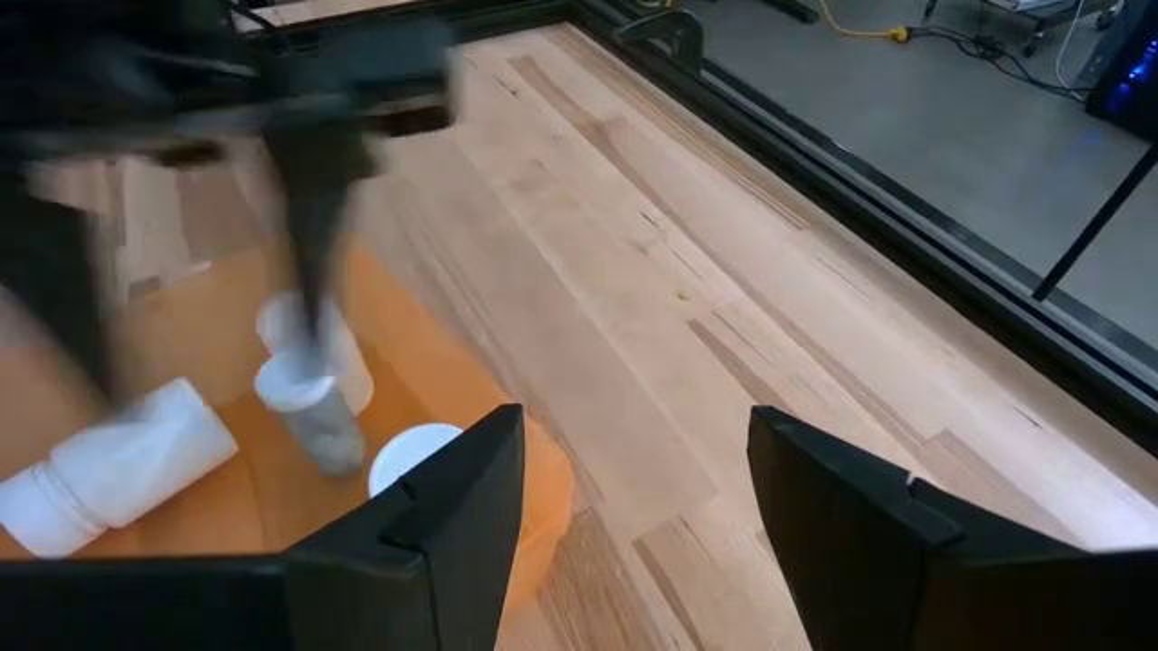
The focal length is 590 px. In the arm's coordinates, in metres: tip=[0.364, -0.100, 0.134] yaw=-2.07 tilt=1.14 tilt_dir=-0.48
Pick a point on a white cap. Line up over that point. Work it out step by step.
White cap: at (42, 518)
Where the gripper would land: below the picture
Offset right in the picture: about -0.210 m
Offset up in the picture: about 0.035 m
Picture right, in the arm's axes = (cos(yaw), sin(yaw)) = (cos(-2.07), sin(-2.07)) = (-0.479, -0.878)
Picture up, in the arm's axes = (-sin(yaw), cos(yaw)) = (0.878, -0.479)
Move = offset right * picture right + offset up * picture up = -0.210 * (-0.479, -0.878) + 0.035 * (0.878, -0.479) = (0.131, 0.168) m
Goal = tip + move = (0.364, -0.100) + (0.131, 0.168) = (0.495, 0.068) m
Distance to move = sqrt(0.131^2 + 0.168^2) = 0.213 m
Already lined up (within 0.02 m)? 0.213 >= 0.02, so no
